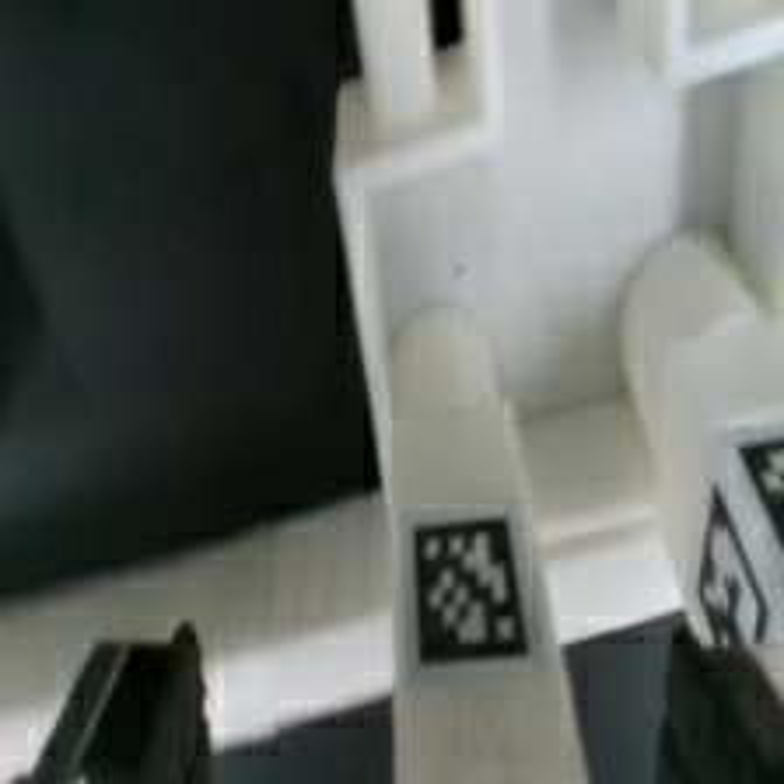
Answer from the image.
the small tagged cube at pixel (x=467, y=582) physical width: 1.0 in
the small tagged cube at pixel (x=467, y=582) camera range: 4.5 in
